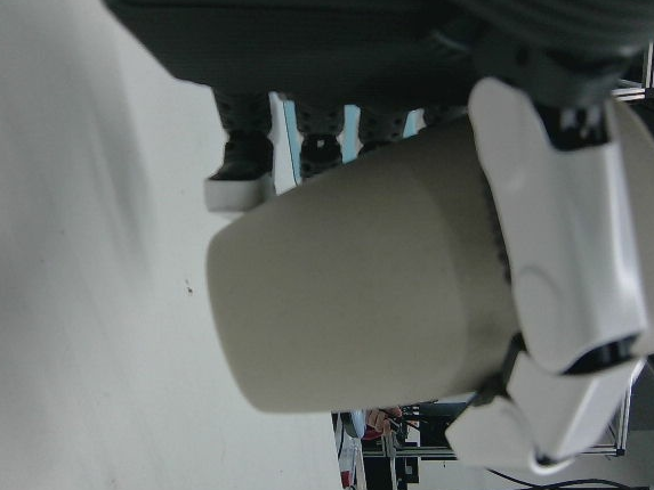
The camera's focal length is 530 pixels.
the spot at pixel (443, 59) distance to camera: 9cm
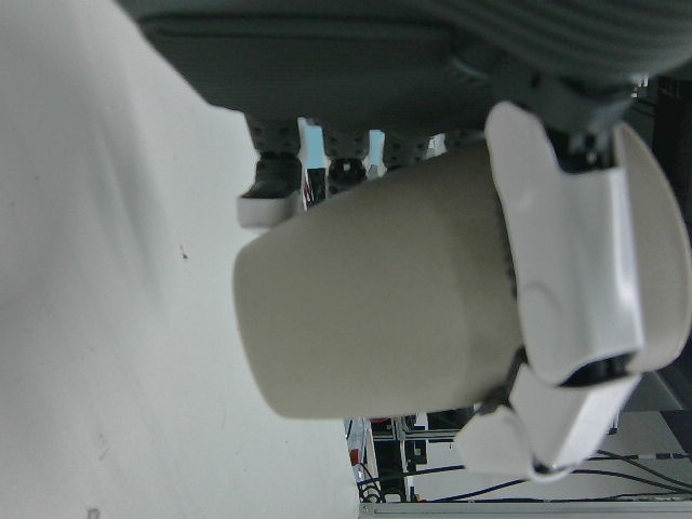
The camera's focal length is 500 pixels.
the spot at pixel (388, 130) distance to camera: 12cm
